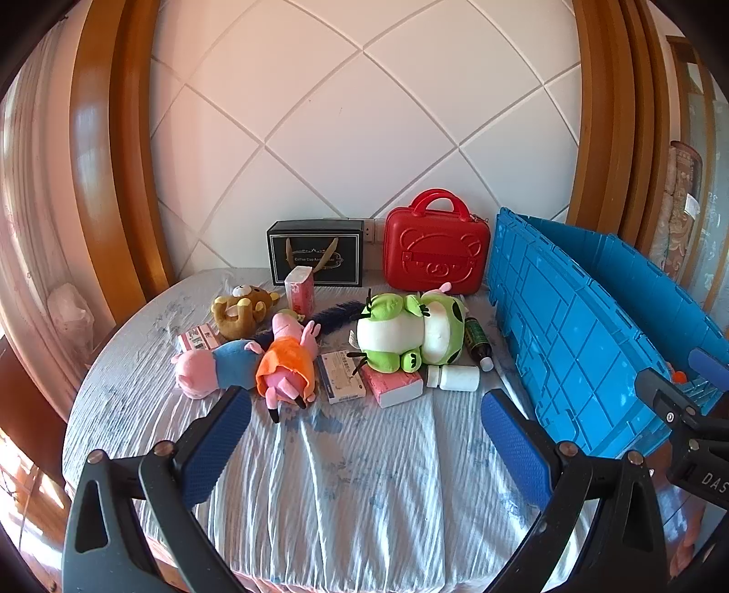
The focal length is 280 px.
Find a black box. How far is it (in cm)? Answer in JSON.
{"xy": [317, 251], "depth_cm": 77.4}
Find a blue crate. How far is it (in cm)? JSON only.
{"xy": [570, 329], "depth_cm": 30.4}
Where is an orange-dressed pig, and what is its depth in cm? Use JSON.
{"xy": [287, 361], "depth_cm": 44.4}
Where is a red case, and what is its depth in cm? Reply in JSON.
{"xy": [435, 249], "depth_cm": 71.7}
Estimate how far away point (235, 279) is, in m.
0.863
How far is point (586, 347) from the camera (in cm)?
26.4
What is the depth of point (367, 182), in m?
0.786
